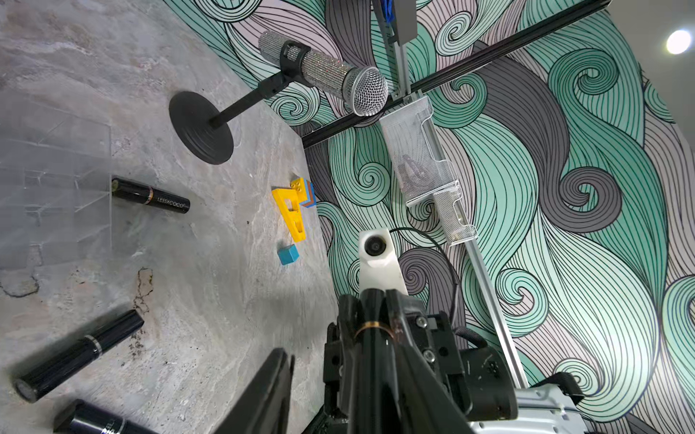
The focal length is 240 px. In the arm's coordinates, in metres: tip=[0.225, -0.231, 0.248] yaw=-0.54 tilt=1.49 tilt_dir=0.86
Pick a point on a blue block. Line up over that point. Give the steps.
Blue block: at (288, 254)
Where the gripper would land: left of the image
Error right in the image ≈ 0.189 m
Error up in the image ≈ 0.317 m
Image right, in the arm's axes = (cos(yaw), sin(yaw)) = (cos(-0.54), sin(-0.54)) = (0.858, -0.514)
Image up, in the arm's axes = (-sin(yaw), cos(yaw)) = (0.514, 0.858)
Move = error right × image right + error up × image up = 0.189 × (0.858, -0.514) + 0.317 × (0.514, 0.858) = (0.325, 0.175) m
Target = tip + move = (0.225, -0.231) + (0.325, 0.175) = (0.550, -0.056) m
Distance to move = √(0.325² + 0.175²) = 0.369 m
Already lined up (within 0.02 m)? 0.369 ≥ 0.02, so no
